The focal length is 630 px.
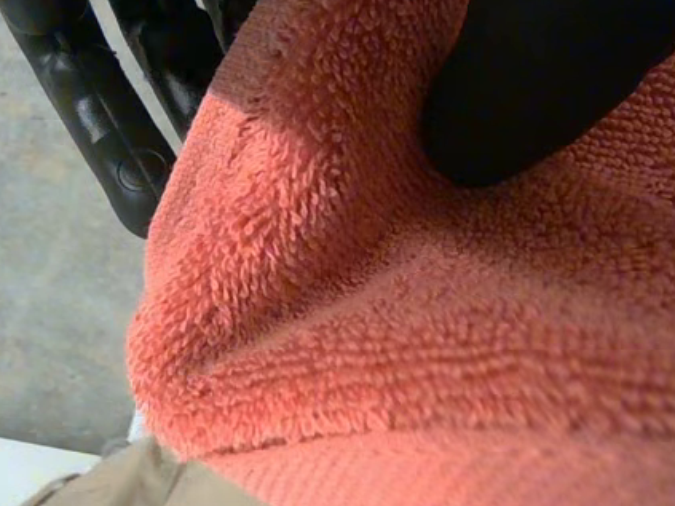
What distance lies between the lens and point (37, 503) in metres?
0.40

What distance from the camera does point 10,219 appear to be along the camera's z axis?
1.767 ft

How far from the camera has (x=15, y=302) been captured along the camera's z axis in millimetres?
559

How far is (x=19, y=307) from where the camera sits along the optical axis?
0.56 m

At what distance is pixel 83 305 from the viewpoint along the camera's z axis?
1.904 ft

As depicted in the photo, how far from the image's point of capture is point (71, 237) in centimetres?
56.0
